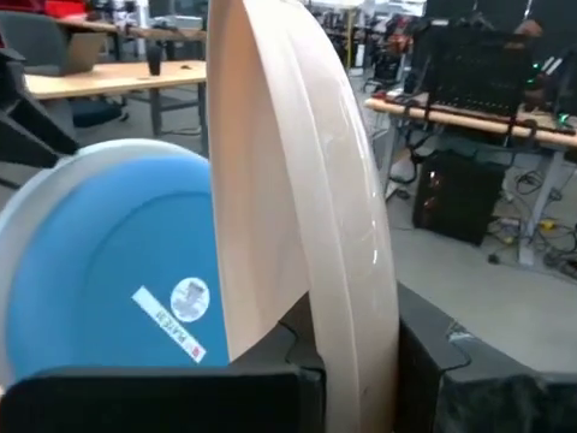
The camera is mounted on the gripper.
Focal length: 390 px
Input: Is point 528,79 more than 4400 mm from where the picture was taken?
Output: No
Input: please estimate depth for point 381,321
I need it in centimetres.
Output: Roughly 7 cm
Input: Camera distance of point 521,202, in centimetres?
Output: Roughly 247 cm
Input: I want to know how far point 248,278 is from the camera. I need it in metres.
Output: Roughly 0.21 m
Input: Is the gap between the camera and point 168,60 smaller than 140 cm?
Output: No
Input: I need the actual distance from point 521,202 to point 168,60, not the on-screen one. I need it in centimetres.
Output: Roughly 287 cm
